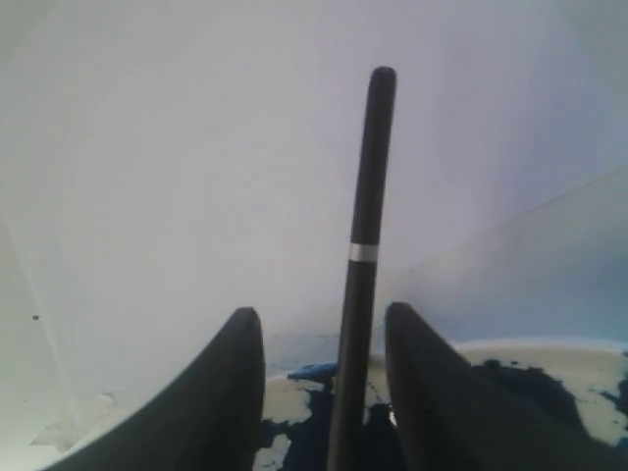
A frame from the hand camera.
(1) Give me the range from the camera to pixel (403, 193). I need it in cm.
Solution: Around 18.3 cm.
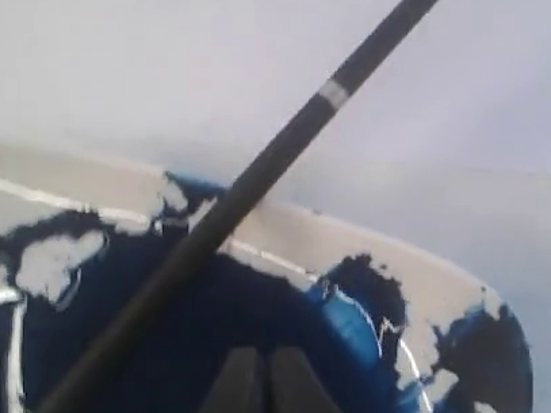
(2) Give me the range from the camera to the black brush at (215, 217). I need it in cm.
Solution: Around 22.8 cm.
